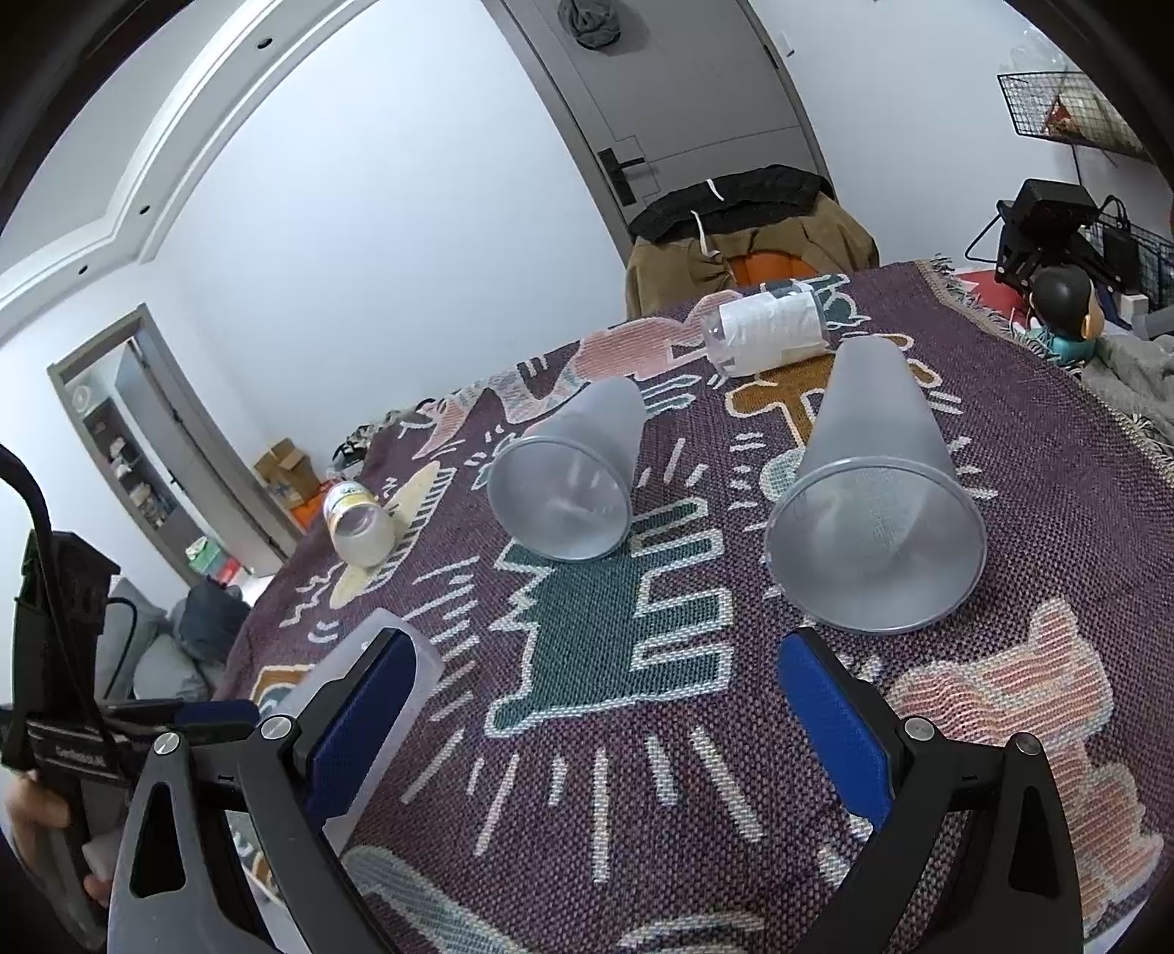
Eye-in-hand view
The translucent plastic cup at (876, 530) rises 0.086 m from the work surface.
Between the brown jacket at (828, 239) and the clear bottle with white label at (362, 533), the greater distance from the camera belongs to the brown jacket.
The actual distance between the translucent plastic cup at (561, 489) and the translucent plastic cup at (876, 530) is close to 0.175 m.
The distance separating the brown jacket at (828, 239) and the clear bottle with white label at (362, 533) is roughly 0.989 m.
